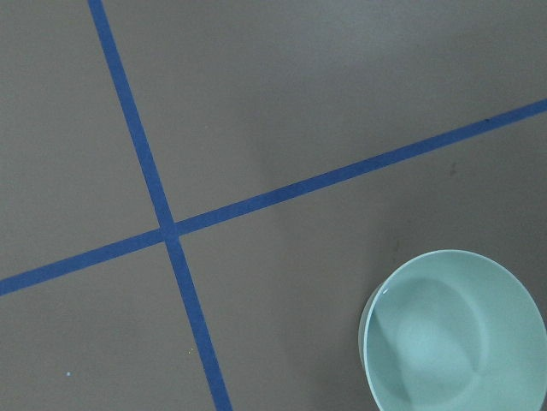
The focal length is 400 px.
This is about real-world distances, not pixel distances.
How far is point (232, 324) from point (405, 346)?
12.7 cm

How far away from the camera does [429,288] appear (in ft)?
0.98

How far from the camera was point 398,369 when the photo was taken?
28.5cm

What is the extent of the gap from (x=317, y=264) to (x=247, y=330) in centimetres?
6.9

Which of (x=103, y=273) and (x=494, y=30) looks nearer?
(x=103, y=273)

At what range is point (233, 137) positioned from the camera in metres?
0.30

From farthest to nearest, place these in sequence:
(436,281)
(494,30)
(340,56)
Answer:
(494,30)
(340,56)
(436,281)

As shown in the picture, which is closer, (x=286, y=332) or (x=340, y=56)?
(x=286, y=332)

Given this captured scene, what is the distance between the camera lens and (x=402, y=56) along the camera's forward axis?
1.088ft

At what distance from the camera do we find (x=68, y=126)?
288mm

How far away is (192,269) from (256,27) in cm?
19.7

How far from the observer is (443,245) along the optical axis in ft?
1.01

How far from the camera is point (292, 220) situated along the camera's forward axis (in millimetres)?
297

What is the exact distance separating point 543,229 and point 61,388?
1.235 ft

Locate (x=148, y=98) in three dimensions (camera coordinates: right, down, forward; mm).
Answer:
(-94, -82, 299)

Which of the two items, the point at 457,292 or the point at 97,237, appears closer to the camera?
the point at 97,237

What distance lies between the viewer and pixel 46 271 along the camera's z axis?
27.0cm

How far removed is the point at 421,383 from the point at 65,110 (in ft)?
1.07

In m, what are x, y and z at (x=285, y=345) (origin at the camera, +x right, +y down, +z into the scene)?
(0.009, 0.098, 0.281)

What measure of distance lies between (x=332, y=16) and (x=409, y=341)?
264 millimetres

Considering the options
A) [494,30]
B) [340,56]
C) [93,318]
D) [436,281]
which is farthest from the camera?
[494,30]

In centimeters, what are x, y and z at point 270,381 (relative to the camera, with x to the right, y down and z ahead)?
(-0.2, 12.1, 27.6)

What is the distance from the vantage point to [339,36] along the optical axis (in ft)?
1.07
